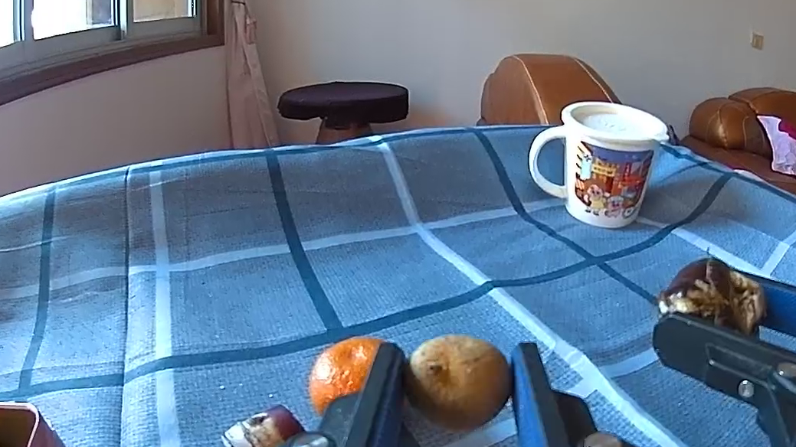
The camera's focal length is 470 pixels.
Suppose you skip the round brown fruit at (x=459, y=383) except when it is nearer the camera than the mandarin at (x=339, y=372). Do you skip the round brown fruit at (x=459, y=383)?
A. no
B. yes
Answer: A
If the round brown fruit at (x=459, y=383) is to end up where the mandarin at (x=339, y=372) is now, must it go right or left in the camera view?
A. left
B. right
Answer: A
